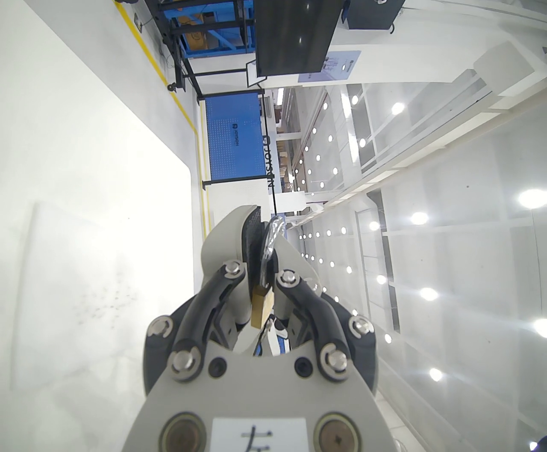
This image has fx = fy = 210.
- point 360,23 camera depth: 239.6 centimeters
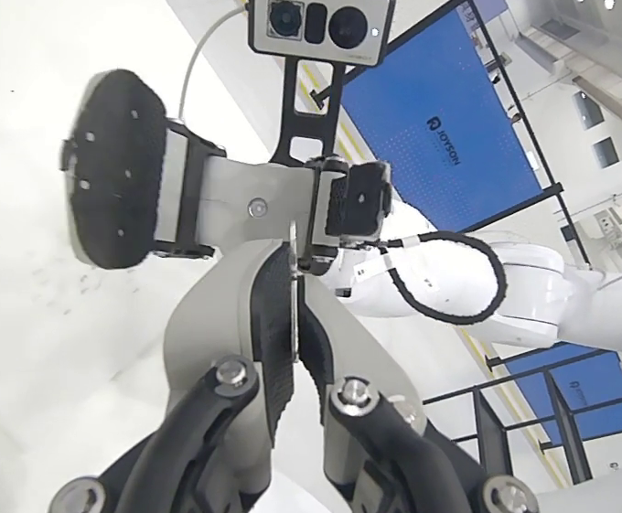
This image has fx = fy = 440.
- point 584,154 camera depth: 564.5 centimeters
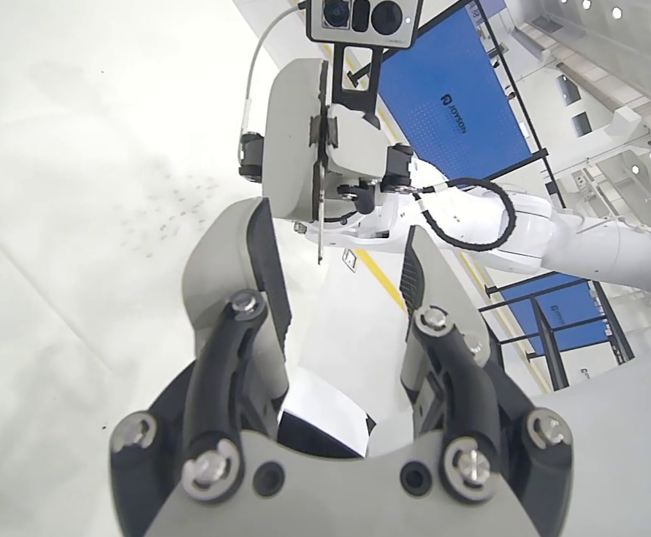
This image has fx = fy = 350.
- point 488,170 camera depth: 311.4 centimeters
